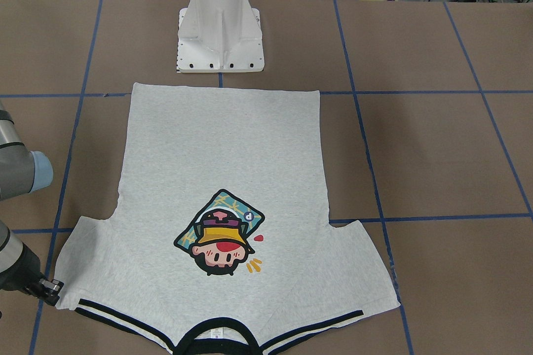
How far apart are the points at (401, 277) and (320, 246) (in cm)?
20.3
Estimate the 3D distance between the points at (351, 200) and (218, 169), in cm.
35.5
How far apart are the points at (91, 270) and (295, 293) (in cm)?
46.4
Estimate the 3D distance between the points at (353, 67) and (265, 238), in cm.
62.3
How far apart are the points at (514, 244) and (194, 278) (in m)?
0.791
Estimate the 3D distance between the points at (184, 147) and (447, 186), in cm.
71.0
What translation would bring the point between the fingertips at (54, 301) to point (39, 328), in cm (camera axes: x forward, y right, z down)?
1.3, -3.9, 6.2
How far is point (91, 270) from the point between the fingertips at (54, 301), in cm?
9.2
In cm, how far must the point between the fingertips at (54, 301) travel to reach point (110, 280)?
11.3
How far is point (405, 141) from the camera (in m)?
0.962
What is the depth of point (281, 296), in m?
0.769
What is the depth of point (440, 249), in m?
0.837
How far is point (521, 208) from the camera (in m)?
0.888
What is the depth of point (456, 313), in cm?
77.5
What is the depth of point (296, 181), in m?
0.890
